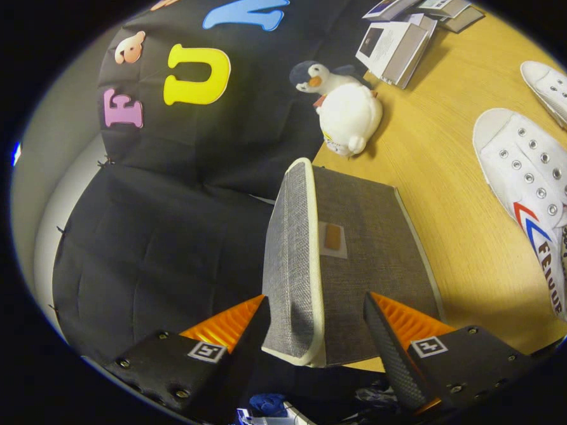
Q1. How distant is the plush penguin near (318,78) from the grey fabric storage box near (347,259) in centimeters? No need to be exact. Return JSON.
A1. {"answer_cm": 47}

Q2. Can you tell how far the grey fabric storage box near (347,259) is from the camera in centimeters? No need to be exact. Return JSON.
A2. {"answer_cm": 19}

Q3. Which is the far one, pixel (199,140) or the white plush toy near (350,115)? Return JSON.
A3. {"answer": "pixel (199,140)"}

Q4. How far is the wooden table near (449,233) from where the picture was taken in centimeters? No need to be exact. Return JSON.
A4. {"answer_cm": 20}

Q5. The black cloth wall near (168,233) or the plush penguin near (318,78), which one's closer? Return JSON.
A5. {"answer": "plush penguin"}

